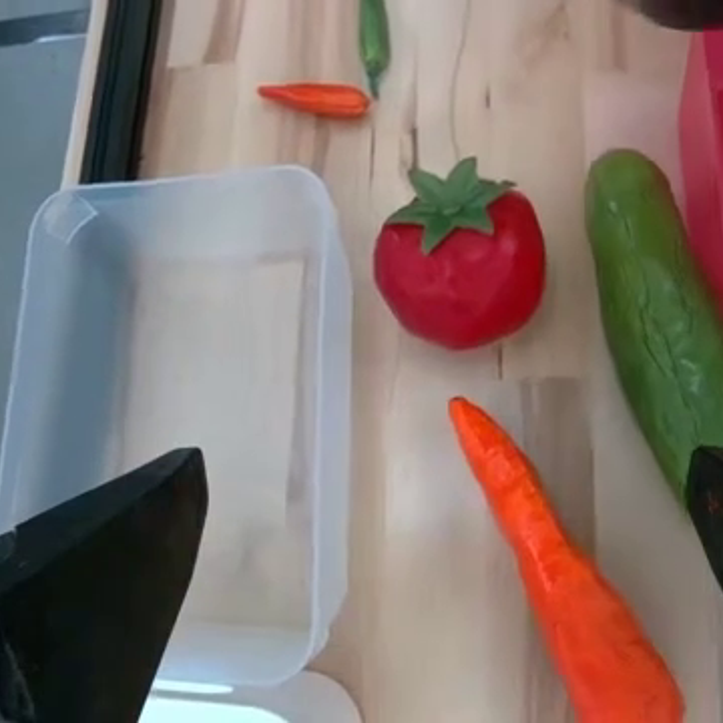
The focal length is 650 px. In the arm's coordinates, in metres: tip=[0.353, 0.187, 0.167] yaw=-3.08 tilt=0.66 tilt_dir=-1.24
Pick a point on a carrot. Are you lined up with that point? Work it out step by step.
Carrot: at (553, 573)
Going straight down, the gripper lands at: (496, 526)
Offset right in the image ≈ 0.020 m
Offset up in the image ≈ -0.017 m
Image right, in the arm's axes = (cos(yaw), sin(yaw)) = (cos(-3.08), sin(-3.08)) = (-0.998, -0.062)
Image up, in the arm's axes = (-sin(yaw), cos(yaw)) = (0.062, -0.998)
Move = offset right · image right + offset up · image up = 0.020 · (-0.998, -0.062) + (-0.017) · (0.062, -0.998) = (-0.021, 0.016) m
New position = tip + move = (0.353, 0.187) + (-0.021, 0.016) = (0.332, 0.203) m
Length of the move = √((-0.021)² + 0.016²) = 0.026 m
Lined up (within 0.02 m)? 0.026 ≥ 0.02, so no
